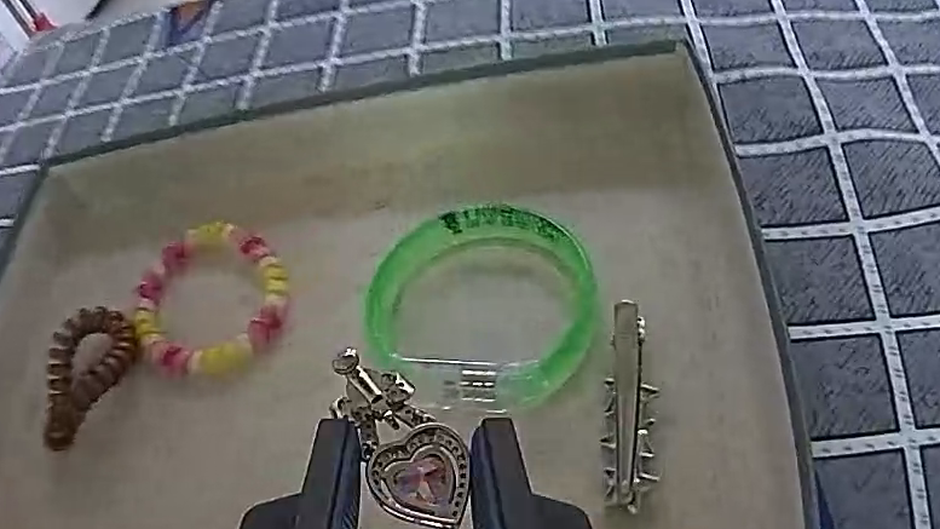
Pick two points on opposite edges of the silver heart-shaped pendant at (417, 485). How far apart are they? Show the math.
Physical size ≈ 1.7 cm
Opposite edges: (417, 426), (417, 523)
Apparent size = 523 - 426 = 97 px
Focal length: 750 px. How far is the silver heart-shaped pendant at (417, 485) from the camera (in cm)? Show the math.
Distance = focal length · physical size / apparent size = 750 · 1.7 / 97 = 13.1 cm
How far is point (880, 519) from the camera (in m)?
0.172
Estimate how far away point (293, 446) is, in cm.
23.7
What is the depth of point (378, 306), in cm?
24.5
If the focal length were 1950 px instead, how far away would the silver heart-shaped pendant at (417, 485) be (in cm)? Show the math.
Distance = focal length · physical size / apparent size = 1950 · 1.7 / 97 = 34.2 cm
